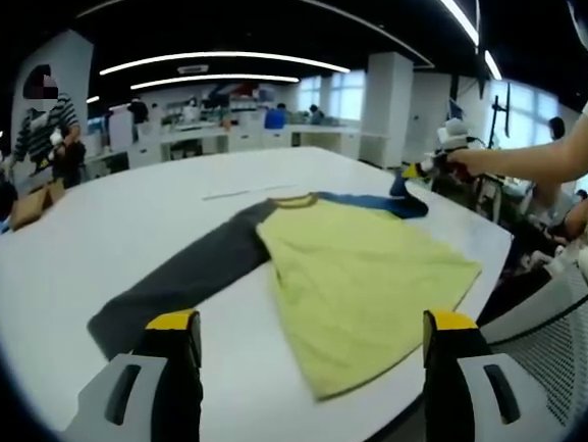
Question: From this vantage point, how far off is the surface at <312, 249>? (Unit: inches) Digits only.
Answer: 13.9

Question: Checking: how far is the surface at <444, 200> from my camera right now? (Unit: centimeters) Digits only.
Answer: 62.0

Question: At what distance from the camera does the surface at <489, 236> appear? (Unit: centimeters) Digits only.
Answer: 40.4

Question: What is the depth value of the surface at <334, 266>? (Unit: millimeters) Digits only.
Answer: 319

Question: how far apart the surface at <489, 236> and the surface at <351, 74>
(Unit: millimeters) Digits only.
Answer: 5487

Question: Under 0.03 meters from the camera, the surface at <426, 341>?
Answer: no

